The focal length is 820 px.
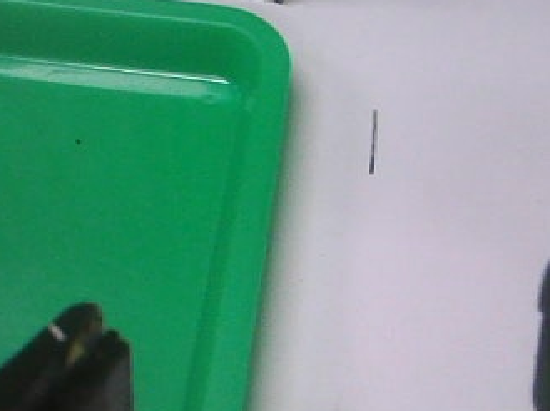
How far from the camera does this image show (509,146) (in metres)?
0.391

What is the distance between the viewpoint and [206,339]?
317 millimetres

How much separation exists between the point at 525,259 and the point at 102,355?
28.5 centimetres

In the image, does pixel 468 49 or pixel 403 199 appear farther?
pixel 468 49

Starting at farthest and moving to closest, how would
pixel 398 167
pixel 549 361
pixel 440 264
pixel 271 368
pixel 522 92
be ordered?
pixel 522 92 > pixel 398 167 > pixel 440 264 > pixel 271 368 > pixel 549 361

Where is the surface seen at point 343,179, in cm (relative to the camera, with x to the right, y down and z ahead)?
(3.2, -1.2, 37.8)

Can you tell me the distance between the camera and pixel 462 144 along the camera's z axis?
0.391m

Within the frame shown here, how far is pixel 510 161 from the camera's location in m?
0.387

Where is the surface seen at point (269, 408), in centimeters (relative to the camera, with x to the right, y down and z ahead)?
(-0.2, 7.7, 32.2)

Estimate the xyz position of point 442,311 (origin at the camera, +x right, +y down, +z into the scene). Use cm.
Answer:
(7.0, 4.4, 34.5)

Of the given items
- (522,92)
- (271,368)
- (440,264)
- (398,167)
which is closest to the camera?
(271,368)

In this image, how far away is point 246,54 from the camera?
0.388 m

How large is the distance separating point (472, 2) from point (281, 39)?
12.4cm

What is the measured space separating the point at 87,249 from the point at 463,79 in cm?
20.2

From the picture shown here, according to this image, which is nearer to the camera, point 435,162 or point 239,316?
point 239,316

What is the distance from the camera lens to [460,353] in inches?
13.23

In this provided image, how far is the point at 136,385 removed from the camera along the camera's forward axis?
326mm

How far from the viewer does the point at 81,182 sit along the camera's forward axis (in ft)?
1.223

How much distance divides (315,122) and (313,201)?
0.045 metres

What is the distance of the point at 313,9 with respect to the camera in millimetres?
436

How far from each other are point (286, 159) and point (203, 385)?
122mm

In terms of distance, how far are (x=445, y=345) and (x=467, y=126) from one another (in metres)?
0.115

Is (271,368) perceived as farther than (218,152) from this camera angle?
No
